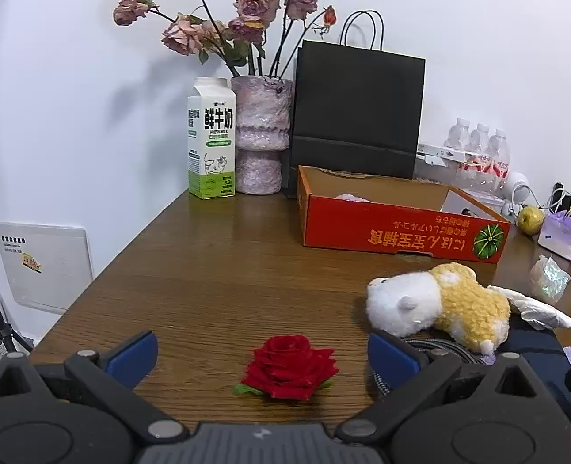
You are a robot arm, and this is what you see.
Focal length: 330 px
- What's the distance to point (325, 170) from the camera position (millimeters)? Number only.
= 619
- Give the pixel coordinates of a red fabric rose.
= (289, 373)
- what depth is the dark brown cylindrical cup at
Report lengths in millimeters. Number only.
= no dark brown cylindrical cup in this image
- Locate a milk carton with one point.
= (212, 138)
